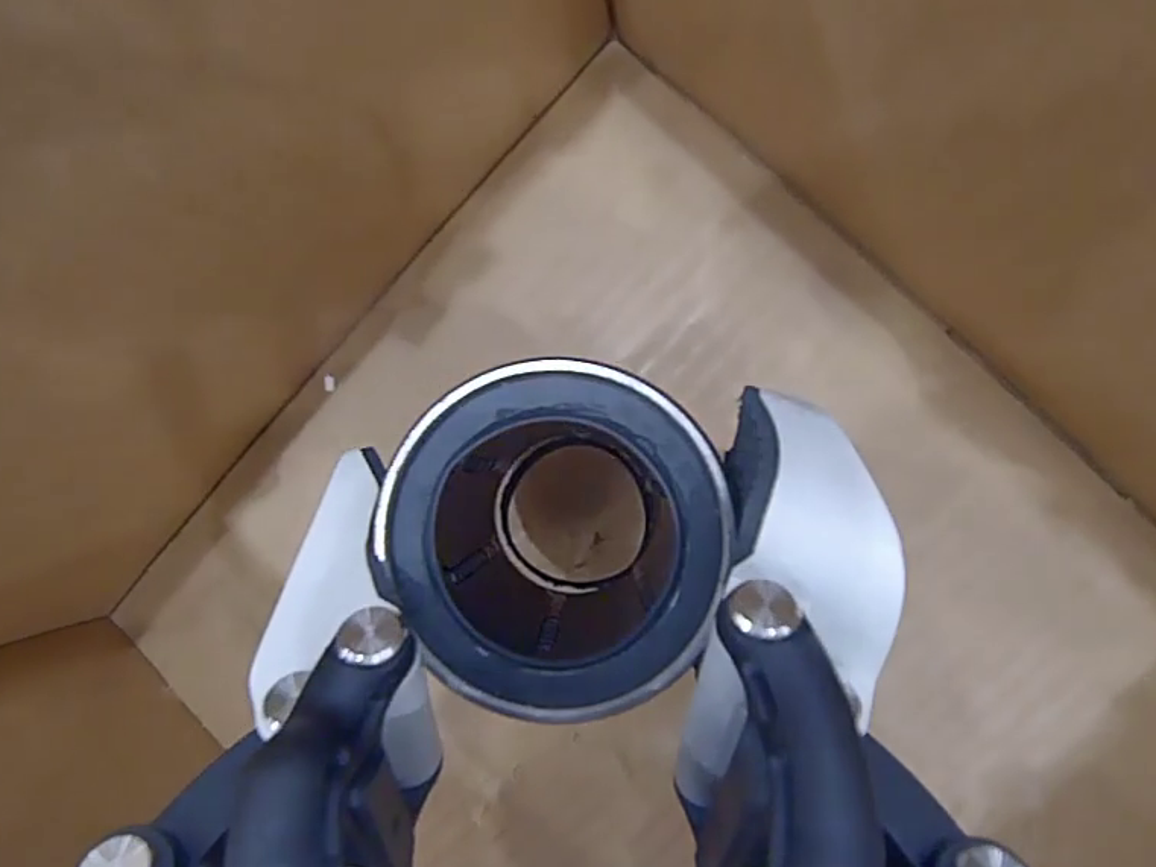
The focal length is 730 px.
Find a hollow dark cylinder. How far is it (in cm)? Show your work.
Pixel: (424, 551)
Edge pixels: (496, 711), (605, 366)
Apparent size = sqrt((605 - 496)**2 + (711 - 366)**2) = 362 px
Actual size ~ 4.9 cm
Depth = focal length * actual size / apparent size = 730 * 4.9 / 362 = 9.9 cm
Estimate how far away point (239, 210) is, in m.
0.13
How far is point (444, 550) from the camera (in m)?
0.10
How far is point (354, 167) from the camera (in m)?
0.15
